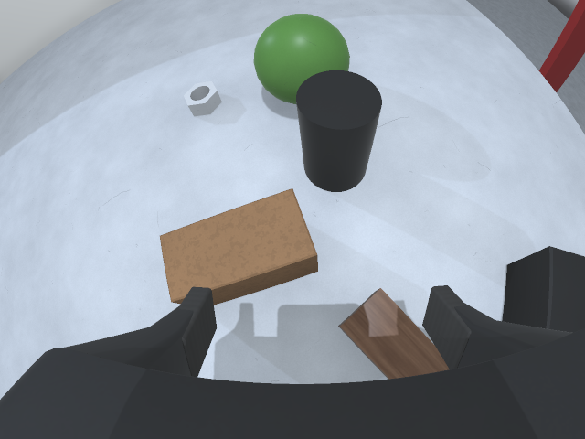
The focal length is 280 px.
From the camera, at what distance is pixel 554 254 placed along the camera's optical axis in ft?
0.330

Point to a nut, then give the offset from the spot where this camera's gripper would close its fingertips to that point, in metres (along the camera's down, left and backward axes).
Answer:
(205,103), offset (-0.118, 0.077, -0.108)

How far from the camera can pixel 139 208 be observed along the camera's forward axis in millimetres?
185

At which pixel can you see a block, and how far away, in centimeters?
(391, 338), 12.6 centimeters

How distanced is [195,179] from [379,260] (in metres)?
0.132

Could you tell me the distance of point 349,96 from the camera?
0.406ft

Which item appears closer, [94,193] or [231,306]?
[231,306]

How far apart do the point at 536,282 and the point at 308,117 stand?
146mm

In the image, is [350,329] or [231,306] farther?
[231,306]

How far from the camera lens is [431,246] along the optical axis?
0.155 metres

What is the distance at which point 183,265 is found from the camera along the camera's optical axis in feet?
0.405

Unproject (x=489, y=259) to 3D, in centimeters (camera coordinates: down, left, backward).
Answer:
(2.5, -12.4, -14.8)

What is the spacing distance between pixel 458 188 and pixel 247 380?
0.581ft

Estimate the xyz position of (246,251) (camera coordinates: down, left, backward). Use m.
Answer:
(0.014, 0.020, -0.123)

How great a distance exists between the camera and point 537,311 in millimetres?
102

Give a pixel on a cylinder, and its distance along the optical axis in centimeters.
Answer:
[337, 127], 11.7 centimeters

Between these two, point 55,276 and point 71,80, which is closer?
point 55,276

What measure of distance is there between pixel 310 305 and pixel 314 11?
297mm

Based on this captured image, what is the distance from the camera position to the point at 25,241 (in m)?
0.189

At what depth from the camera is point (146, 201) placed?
186 millimetres

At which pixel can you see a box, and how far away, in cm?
(240, 250), 12.4 cm

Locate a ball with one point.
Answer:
[298,53]
